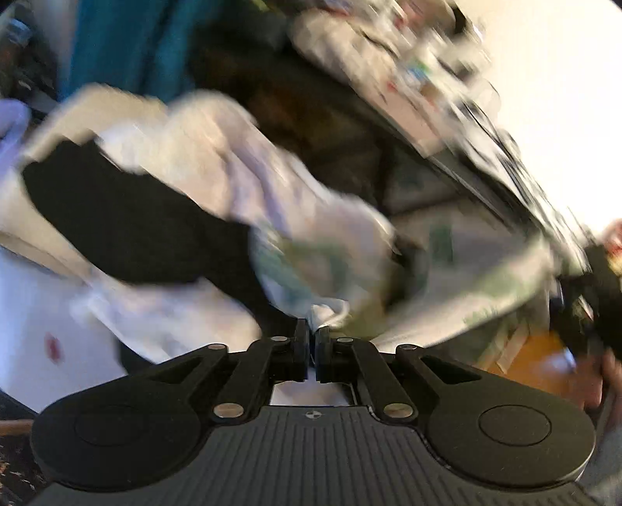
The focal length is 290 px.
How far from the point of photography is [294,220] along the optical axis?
0.442m

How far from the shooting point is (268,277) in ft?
1.190

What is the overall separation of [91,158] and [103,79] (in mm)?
199

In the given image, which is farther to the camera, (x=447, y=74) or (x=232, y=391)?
(x=447, y=74)

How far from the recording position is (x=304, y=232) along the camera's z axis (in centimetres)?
43.6

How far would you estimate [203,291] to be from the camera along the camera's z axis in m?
0.325

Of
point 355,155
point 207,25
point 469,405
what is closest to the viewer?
point 469,405

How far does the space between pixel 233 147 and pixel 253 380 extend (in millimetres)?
511

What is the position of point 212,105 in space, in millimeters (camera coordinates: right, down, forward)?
(-195, -300, 487)

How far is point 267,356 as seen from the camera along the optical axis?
0.090 meters

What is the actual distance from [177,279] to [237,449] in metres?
0.317

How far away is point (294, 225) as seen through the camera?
17.13 inches

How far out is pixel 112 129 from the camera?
34.1 cm

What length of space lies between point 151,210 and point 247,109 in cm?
56.3

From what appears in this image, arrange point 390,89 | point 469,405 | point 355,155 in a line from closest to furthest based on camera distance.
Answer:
point 469,405 → point 390,89 → point 355,155

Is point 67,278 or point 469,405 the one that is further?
point 67,278

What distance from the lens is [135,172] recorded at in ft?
1.097

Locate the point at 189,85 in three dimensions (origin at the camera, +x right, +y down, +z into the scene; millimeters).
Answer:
(-240, -340, 457)

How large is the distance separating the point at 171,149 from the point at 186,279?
0.751 feet

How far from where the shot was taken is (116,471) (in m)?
0.034

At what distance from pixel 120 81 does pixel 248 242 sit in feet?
1.291

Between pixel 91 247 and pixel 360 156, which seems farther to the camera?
pixel 360 156

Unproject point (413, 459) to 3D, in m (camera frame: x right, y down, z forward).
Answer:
(0.020, 0.039, 0.044)
